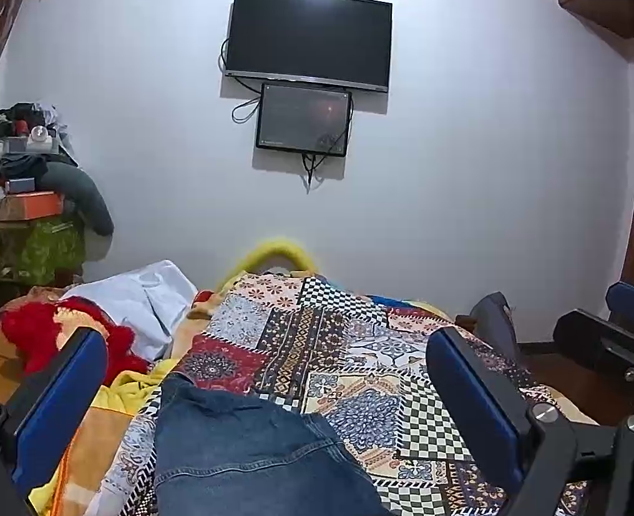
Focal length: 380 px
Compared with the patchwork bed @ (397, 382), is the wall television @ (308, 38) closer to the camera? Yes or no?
no
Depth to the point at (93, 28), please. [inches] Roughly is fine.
Close to 57 inches.
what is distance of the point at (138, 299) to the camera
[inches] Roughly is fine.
Roughly 39 inches.
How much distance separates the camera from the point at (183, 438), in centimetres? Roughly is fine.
42 centimetres, roughly.
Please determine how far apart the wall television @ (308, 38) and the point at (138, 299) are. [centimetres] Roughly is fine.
129 centimetres or so.
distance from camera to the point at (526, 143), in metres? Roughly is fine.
Roughly 1.73 metres from the viewpoint.
